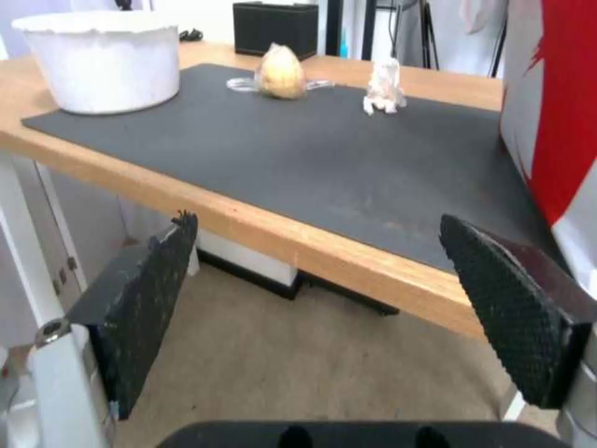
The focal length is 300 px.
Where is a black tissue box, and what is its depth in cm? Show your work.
Position in the image: (262, 23)
Edges: (234, 28), (317, 32)
Apparent size = sqrt((317 - 234)**2 + (32 - 28)**2) = 83 px
Actual size ~ 22.4 cm
Depth = focal length * actual size / apparent size = 300 * 22.4 / 83 = 81.0 cm
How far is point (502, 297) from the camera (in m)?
0.094
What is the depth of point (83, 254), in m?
1.220
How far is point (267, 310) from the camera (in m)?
1.299
